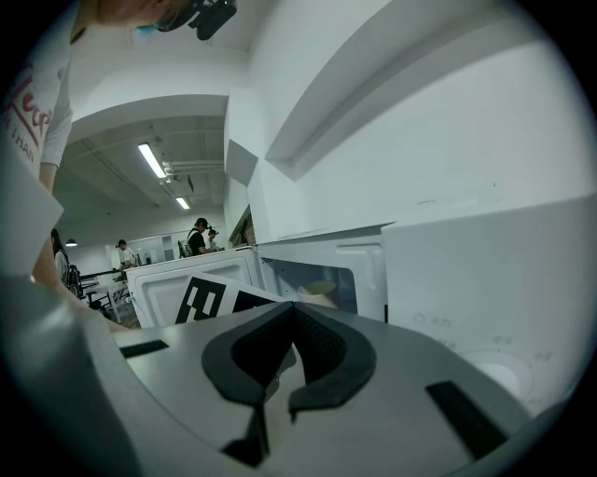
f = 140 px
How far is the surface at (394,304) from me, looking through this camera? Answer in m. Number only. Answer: 0.051
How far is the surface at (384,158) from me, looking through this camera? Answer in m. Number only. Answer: 0.357
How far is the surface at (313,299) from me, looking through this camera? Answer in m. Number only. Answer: 0.238
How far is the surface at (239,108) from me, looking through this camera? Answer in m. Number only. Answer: 0.690
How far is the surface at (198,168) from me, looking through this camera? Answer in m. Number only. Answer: 2.528
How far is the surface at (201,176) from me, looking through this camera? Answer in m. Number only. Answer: 3.332
